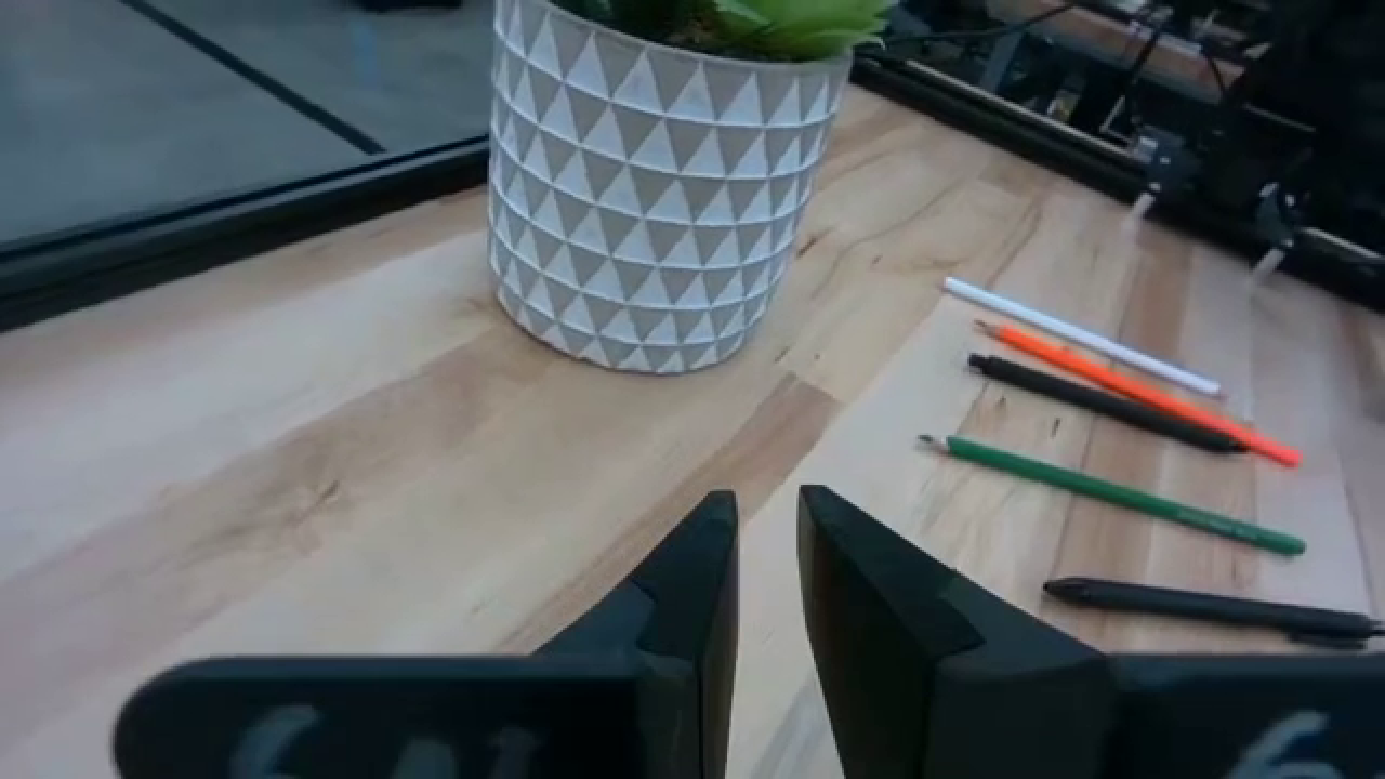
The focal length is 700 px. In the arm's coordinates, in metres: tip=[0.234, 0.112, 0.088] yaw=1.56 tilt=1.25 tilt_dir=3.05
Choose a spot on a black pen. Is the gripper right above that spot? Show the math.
Black pen: pixel (998, 368)
Going straight down, the gripper lands: below the image
Error right in the image ≈ 0.166 m
Error up in the image ≈ 0.210 m
Image right, in the arm's axes = (cos(yaw), sin(yaw)) = (cos(1.56), sin(1.56)) = (0.011, 1.000)
Image up, in the arm's axes = (-sin(yaw), cos(yaw)) = (-1.000, 0.011)
Move = error right × image right + error up × image up = 0.166 × (0.011, 1.000) + 0.210 × (-1.000, 0.011) = (-0.208, 0.168) m
Target = tip + move = (0.234, 0.112) + (-0.208, 0.168) = (0.026, 0.280) m
Length of the move = √((-0.208)² + 0.168²) = 0.267 m
Lined up (within 0.02 m)? 0.267 ≥ 0.02, so no
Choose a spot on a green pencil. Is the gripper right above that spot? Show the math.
Green pencil: pixel (959, 446)
Going straight down, the gripper lands: below the image
Error right in the image ≈ 0.126 m
Error up in the image ≈ 0.146 m
Image right, in the arm's axes = (cos(yaw), sin(yaw)) = (cos(1.56), sin(1.56)) = (0.011, 1.000)
Image up, in the arm's axes = (-sin(yaw), cos(yaw)) = (-1.000, 0.011)
Move = error right × image right + error up × image up = 0.126 × (0.011, 1.000) + 0.146 × (-1.000, 0.011) = (-0.145, 0.128) m
Target = tip + move = (0.234, 0.112) + (-0.145, 0.128) = (0.089, 0.240) m
Length of the move = √((-0.145)² + 0.128²) = 0.193 m
Lined up (within 0.02 m)? 0.193 ≥ 0.02, so no
